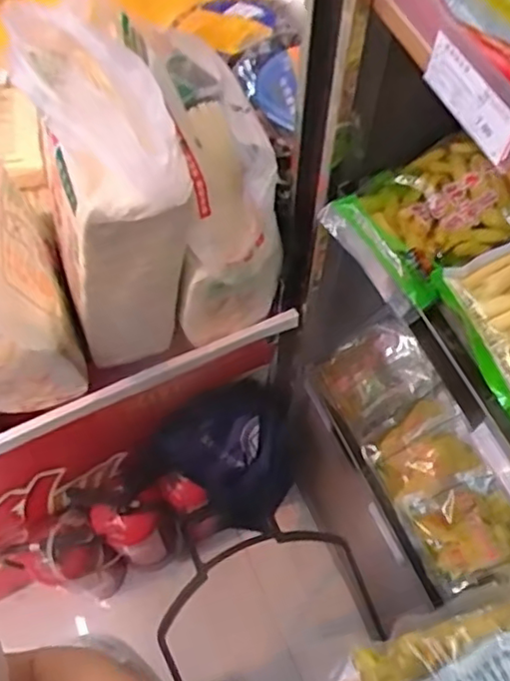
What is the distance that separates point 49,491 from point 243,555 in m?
0.385

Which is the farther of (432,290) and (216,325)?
(216,325)

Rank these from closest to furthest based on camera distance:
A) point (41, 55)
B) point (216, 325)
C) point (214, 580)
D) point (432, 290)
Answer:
point (432, 290) < point (41, 55) < point (216, 325) < point (214, 580)

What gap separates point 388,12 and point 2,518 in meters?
1.022

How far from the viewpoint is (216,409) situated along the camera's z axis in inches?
43.66

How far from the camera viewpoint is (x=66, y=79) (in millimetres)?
665

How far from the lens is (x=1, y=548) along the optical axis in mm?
1219

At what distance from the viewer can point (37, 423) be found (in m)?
0.861

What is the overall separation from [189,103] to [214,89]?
0.052 m

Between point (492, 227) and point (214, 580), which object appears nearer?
point (492, 227)

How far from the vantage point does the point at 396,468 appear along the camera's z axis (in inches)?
39.48

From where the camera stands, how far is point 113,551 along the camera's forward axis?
1.309 m

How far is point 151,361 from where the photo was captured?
0.915m

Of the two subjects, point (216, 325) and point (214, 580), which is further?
point (214, 580)

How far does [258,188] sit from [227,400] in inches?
20.45

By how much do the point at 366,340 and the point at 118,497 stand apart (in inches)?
22.49

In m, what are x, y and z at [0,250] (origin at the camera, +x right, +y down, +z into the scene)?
(-0.280, -0.099, 0.693)

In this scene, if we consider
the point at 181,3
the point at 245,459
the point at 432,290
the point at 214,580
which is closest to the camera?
the point at 432,290

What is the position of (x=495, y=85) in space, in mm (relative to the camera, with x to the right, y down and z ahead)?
(150, -159, 393)

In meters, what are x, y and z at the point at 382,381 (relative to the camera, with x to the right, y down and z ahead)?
(0.210, 0.068, 1.030)

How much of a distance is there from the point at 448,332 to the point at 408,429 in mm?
451

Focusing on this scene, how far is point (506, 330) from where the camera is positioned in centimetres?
57.7

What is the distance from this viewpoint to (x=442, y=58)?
0.423 meters
